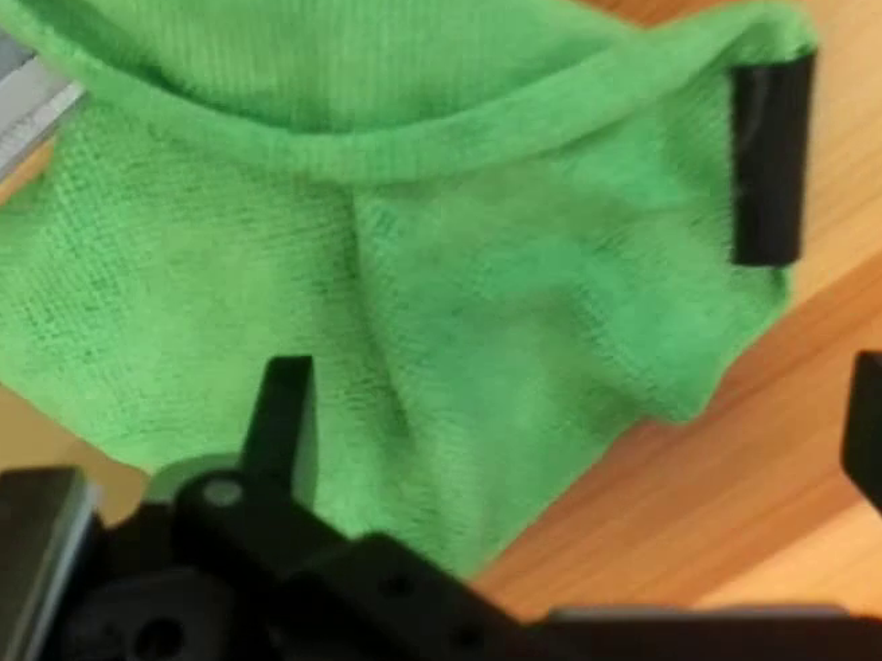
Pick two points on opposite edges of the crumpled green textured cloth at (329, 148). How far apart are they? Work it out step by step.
Real span ≈ 15.9 cm
Edges: (62, 71), (789, 282)
Span in the image = √((789 - 62)² + (282 - 71)²) = 757 px
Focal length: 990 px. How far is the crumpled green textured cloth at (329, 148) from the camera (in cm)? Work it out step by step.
Depth = focal length × real span / span in the image = 990 × 15.9 / 757 = 20.8 cm
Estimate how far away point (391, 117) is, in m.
0.196
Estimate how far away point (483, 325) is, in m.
0.217
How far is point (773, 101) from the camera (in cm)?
19.5
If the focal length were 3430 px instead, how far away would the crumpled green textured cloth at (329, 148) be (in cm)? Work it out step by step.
Depth = focal length × real span / span in the image = 3430 × 15.9 / 757 = 72.0 cm
